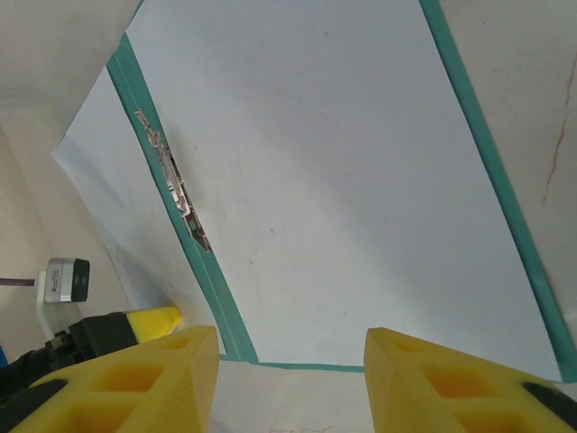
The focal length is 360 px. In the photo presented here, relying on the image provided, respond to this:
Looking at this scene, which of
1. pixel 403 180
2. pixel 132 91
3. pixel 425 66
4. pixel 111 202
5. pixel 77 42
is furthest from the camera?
pixel 111 202

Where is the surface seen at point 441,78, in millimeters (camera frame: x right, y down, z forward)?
(66, -59, 150)

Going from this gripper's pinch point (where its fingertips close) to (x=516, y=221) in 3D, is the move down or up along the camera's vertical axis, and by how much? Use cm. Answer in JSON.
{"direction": "up", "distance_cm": 3.2}

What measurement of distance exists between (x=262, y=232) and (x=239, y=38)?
5.05 inches

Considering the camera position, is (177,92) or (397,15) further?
(177,92)

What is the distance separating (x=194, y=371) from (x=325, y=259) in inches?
6.20

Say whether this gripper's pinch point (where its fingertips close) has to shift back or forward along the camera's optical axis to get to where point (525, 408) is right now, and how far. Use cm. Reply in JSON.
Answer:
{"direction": "back", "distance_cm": 3.8}

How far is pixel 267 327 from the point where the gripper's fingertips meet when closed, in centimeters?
20.2

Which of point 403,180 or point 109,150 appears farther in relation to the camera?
point 109,150

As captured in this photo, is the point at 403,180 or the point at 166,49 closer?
the point at 403,180

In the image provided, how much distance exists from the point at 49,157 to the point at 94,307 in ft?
0.872

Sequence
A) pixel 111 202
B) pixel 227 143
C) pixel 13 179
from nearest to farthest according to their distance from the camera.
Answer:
pixel 227 143 < pixel 111 202 < pixel 13 179

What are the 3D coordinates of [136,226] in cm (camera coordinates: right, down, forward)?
(-17.0, 1.2, 40.0)

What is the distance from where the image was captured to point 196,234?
0.310 meters

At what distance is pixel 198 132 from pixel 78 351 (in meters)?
0.205

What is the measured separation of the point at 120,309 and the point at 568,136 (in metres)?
0.559

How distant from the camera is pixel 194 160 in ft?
0.941

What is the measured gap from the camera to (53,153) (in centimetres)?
53.1

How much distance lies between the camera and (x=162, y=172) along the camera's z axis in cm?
30.0

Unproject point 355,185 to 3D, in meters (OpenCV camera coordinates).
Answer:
(0.038, -0.017, 0.194)

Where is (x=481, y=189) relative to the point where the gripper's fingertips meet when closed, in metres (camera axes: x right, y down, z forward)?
(0.083, -0.045, 0.059)

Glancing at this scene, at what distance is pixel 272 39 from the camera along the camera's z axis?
203 millimetres

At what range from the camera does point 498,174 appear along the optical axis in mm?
147

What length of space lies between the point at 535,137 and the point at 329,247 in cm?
12.0

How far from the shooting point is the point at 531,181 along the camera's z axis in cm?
13.9

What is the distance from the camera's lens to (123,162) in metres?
0.374

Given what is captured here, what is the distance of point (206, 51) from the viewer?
24.2 cm
